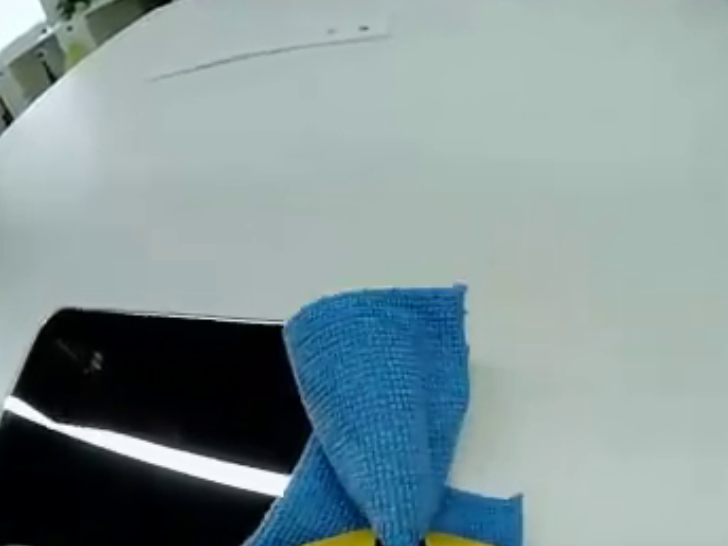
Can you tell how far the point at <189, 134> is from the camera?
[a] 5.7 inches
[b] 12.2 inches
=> b
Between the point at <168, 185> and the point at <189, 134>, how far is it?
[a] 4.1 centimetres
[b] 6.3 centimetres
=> b
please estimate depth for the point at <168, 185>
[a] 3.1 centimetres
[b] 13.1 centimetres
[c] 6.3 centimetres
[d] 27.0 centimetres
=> d
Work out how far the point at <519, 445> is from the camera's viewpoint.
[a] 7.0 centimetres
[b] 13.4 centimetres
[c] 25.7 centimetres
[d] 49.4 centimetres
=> b
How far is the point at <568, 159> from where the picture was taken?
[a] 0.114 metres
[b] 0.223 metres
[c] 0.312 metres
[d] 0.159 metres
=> b
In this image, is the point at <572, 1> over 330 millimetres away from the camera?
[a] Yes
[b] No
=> a
